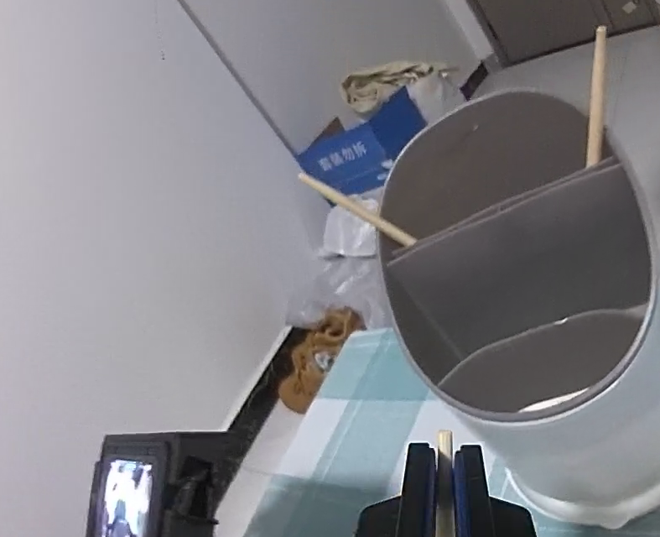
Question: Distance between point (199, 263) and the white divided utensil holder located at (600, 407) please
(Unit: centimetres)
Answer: Straight line: 116.7 cm.

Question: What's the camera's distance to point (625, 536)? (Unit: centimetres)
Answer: 18.6 cm or so.

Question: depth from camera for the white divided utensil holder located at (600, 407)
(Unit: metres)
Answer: Roughly 0.149 m from the viewpoint.

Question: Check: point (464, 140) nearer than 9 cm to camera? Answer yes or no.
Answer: No

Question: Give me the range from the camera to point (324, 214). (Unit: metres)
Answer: Maybe 1.522 m.

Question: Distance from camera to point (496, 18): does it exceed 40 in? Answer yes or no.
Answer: Yes

